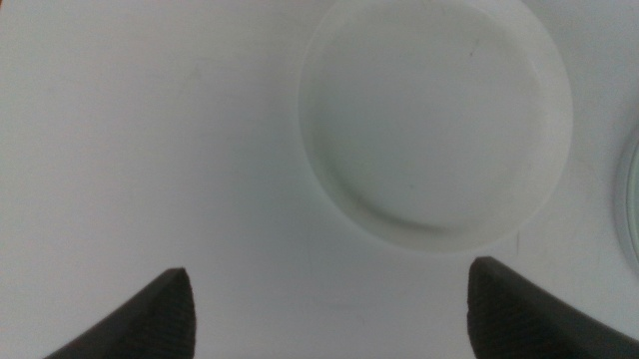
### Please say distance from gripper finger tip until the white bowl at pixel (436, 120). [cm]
21.1

